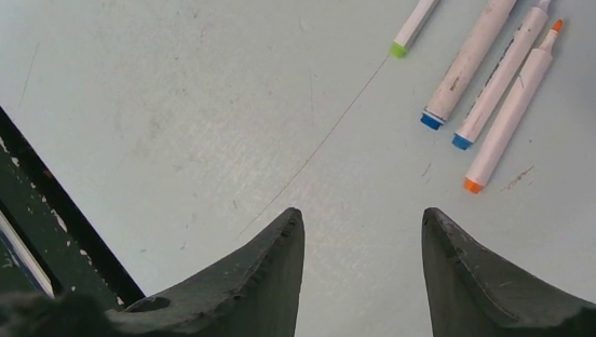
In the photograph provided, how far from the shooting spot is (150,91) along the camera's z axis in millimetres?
388

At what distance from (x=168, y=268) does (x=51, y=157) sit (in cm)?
15.4

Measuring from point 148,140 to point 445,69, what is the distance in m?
0.240

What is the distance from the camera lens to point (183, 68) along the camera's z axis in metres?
0.373

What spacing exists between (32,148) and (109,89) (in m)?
0.107

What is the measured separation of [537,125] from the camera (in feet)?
0.851

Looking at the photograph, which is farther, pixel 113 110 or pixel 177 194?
pixel 113 110

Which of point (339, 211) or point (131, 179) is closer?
point (339, 211)

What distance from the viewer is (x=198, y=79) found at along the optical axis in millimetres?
367

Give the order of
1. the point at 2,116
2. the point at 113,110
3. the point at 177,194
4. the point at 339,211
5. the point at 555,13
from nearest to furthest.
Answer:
the point at 555,13 → the point at 339,211 → the point at 177,194 → the point at 113,110 → the point at 2,116

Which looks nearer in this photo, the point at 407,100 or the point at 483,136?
the point at 483,136

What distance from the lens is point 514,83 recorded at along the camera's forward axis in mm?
263

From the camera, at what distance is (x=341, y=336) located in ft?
1.050

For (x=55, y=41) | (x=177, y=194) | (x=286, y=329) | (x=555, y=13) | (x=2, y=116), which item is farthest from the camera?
(x=2, y=116)

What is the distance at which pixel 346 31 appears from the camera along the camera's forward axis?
31.2 centimetres

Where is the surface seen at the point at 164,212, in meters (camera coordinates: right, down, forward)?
(-0.103, 0.034, 0.385)

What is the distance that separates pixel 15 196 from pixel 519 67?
0.440 meters

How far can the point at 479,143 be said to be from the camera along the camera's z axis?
0.275m

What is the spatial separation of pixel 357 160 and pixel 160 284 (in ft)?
0.637

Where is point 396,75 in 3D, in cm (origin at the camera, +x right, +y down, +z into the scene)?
(6.5, -6.1, 29.7)

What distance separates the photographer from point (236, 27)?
1.151ft

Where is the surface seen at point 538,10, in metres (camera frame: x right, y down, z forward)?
(0.138, -0.091, 0.249)

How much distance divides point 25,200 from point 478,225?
15.52 inches
